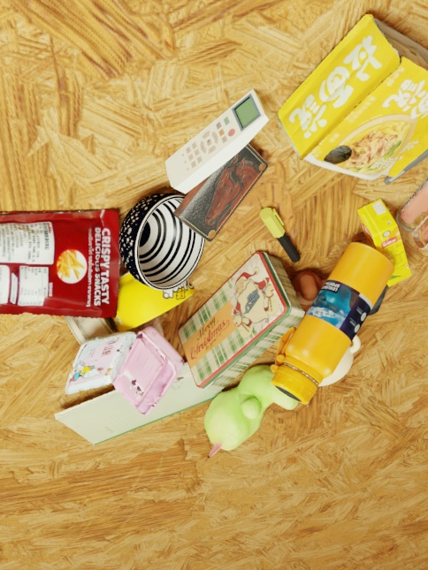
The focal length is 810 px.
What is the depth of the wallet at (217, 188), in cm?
99.2
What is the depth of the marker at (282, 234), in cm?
113.5
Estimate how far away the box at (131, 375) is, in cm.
111.5
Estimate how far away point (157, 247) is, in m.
0.983
